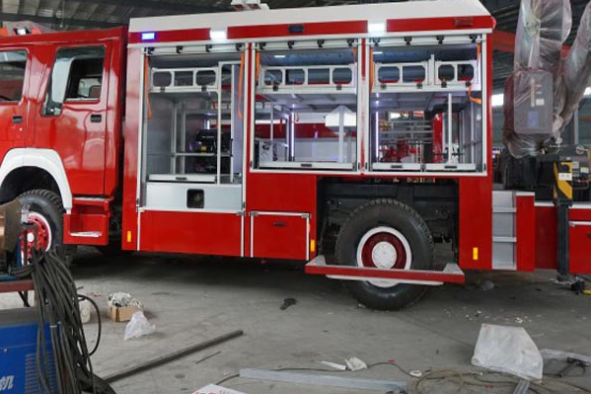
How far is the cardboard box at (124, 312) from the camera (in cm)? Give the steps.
Edge pixels: (108, 312), (144, 311)
Physical size ~ 32.0 cm
Size in the image = sqrt((144 - 108)**2 + (312 - 311)**2) = 36 px
Focal length ~ 520 px
Distance = focal length * physical size / size in the image = 520 * 32.0 / 36 = 462.2 cm
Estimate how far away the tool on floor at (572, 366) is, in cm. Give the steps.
Edge pixels: (553, 374), (587, 367)
Physical size ~ 24.6 cm
Size in the image = sqrt((587 - 553)**2 + (374 - 367)**2) = 35 px
Distance = focal length * physical size / size in the image = 520 * 24.6 / 35 = 365.5 cm
